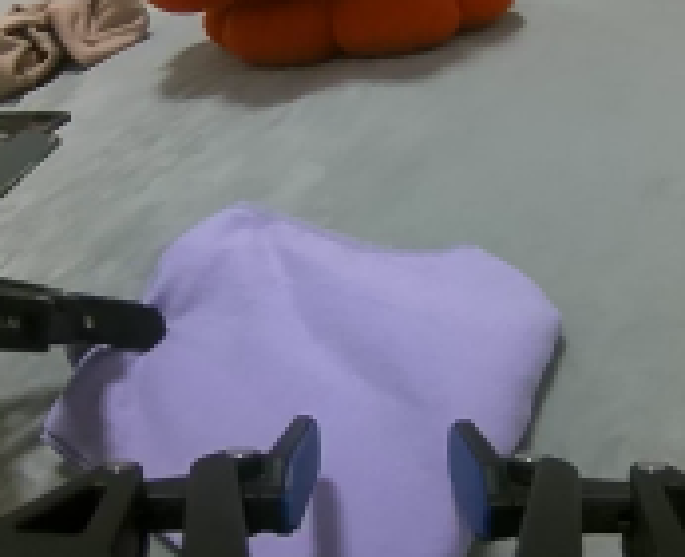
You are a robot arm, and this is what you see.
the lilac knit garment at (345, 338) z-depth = 19.2 cm.
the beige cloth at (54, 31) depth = 77.0 cm.
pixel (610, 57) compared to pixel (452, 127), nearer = Pixel (452, 127).
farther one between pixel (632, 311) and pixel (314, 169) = Pixel (314, 169).
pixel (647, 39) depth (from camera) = 49.5 cm.
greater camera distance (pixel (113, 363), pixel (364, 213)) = Pixel (364, 213).
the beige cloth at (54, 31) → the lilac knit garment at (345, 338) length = 87.1 cm.
